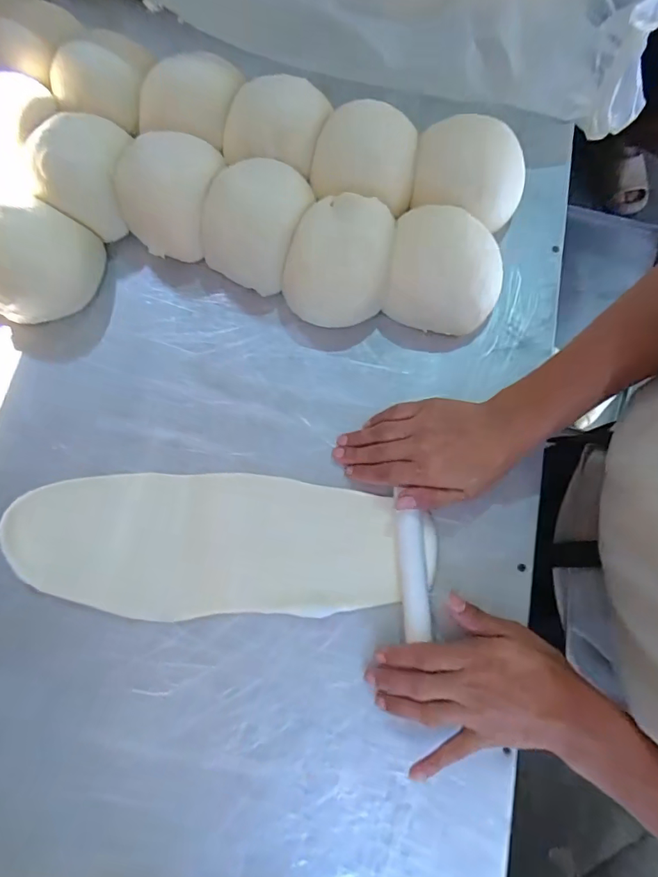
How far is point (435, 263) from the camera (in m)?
0.422
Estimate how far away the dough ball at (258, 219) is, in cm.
46.2
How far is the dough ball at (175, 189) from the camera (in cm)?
46.3
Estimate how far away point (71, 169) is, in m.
0.423
